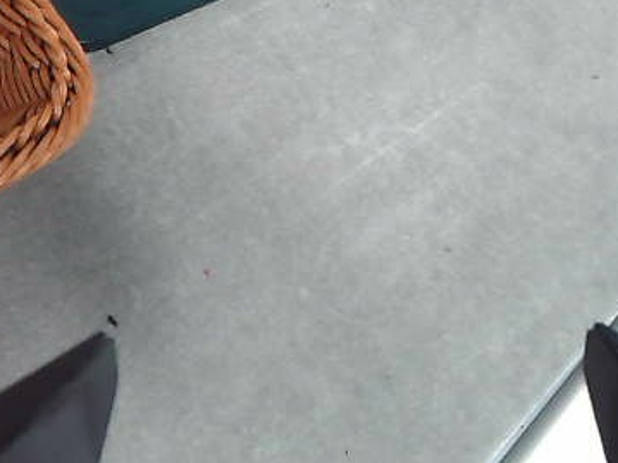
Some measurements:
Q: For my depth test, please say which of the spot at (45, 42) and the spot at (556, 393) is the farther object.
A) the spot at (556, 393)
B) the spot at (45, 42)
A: A
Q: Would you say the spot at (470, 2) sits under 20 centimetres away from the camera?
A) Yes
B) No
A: B
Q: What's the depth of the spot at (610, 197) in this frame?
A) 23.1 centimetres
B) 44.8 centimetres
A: B
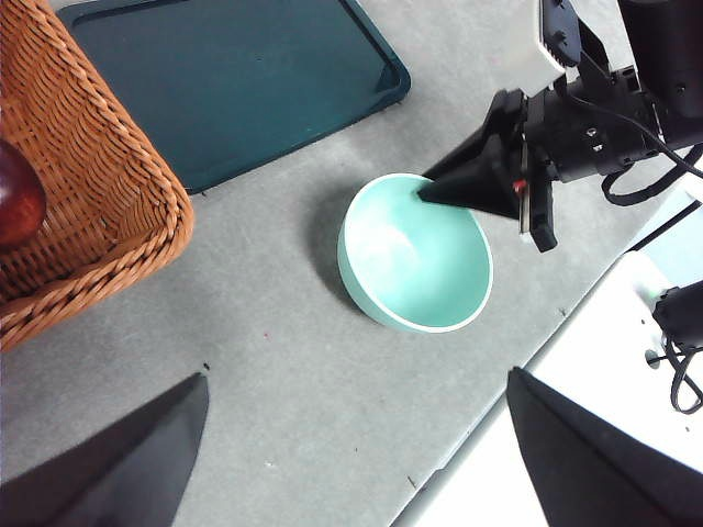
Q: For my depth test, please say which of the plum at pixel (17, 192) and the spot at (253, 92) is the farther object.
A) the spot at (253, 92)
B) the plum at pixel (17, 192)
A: A
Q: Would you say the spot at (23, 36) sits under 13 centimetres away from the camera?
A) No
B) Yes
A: A
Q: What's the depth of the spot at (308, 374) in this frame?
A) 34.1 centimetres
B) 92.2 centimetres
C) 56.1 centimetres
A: A
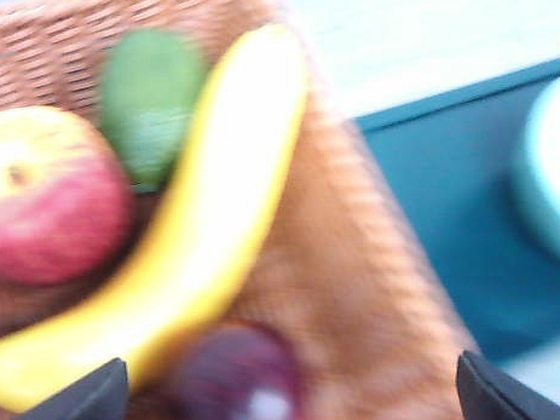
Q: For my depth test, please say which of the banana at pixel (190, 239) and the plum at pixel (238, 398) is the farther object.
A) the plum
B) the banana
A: B
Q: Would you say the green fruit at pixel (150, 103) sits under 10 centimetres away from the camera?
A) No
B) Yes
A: A
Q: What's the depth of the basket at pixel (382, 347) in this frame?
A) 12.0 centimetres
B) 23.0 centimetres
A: B
